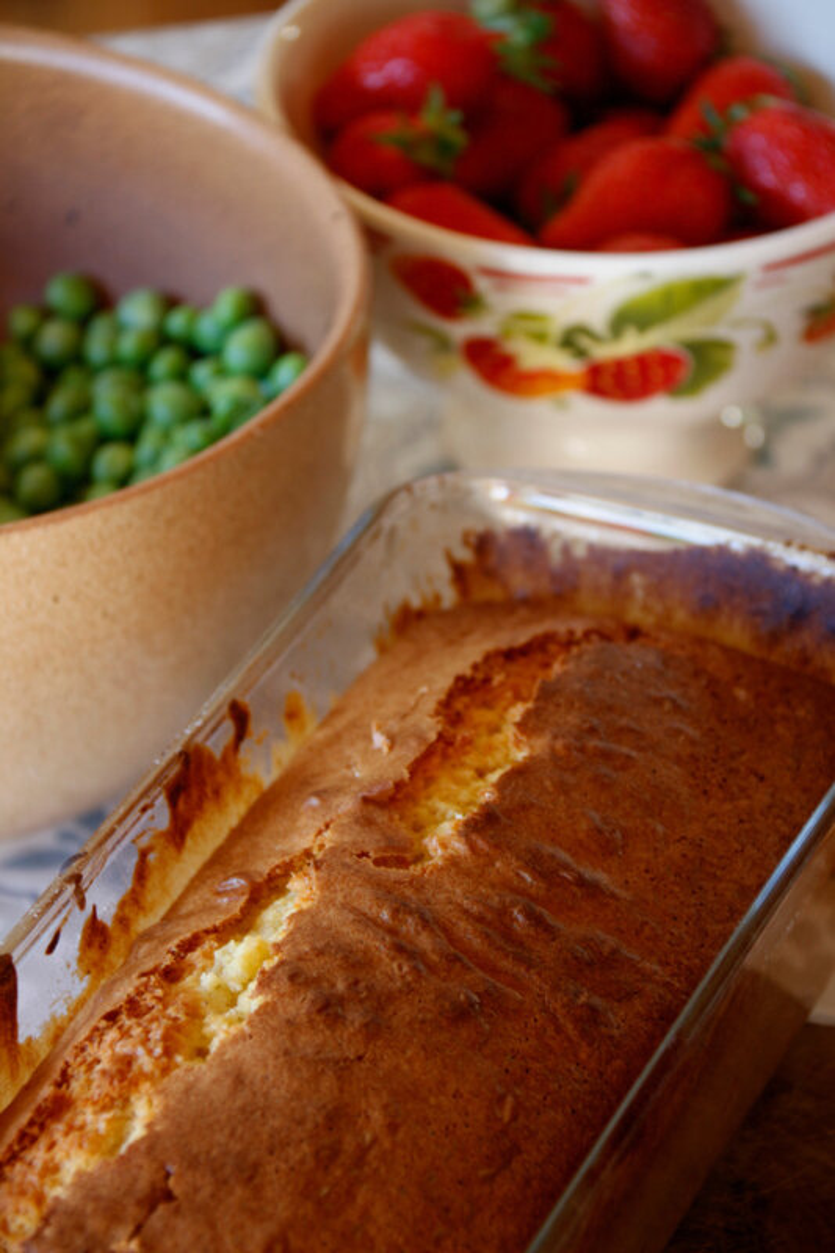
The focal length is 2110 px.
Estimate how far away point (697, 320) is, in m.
0.437
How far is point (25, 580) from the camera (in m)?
0.375
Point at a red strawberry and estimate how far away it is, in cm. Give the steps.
Pixel: (646, 198)
Edges: (545, 223), (729, 182)
Size in the image = √((729 − 545)² + (223 − 182)²) = 189 px
Actual size ≈ 4.0 cm
Depth = focal length × actual size / size in the image = 2110 × 4.0 / 189 = 44.7 cm
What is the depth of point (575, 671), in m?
0.389
